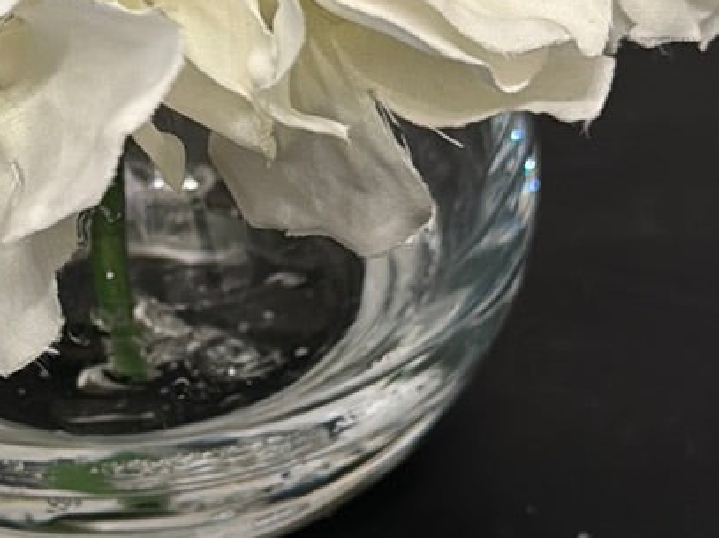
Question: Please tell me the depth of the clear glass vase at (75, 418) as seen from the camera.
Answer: 41.5 cm

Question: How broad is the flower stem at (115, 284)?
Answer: 0.5 cm

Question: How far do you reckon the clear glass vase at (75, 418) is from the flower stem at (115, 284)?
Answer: 1.8 cm

